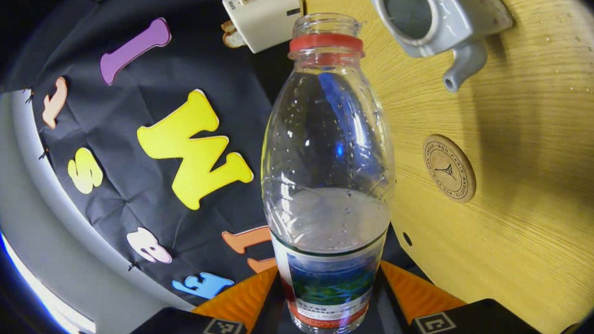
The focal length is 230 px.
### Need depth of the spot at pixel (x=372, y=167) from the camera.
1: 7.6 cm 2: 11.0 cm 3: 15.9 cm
1

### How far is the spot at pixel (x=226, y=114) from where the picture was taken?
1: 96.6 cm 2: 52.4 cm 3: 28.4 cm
2

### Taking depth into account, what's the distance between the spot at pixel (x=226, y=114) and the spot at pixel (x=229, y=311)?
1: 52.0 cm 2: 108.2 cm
1

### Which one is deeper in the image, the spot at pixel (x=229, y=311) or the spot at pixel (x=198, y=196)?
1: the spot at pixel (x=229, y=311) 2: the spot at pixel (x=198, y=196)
2

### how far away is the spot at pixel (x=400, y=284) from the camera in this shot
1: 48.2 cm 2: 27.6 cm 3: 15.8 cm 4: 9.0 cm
4

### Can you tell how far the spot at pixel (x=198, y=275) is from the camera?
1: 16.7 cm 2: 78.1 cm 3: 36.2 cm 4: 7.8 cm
2

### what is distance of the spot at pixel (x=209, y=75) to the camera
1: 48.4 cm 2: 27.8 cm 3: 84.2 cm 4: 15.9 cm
1

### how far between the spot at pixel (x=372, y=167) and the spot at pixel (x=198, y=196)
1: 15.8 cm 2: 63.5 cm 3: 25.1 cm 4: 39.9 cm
2

